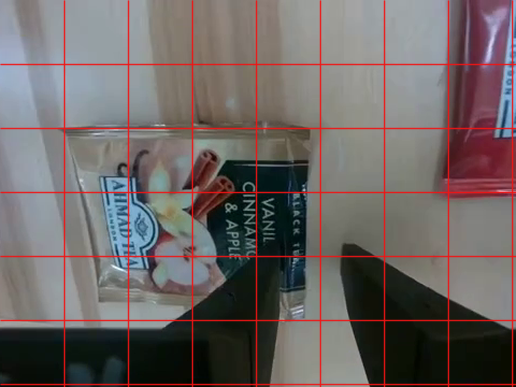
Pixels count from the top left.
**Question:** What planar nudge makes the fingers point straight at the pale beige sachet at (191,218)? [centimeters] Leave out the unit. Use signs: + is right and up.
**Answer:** [-3.8, 1.0]

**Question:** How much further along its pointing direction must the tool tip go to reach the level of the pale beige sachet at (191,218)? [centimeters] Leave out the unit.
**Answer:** 0.5

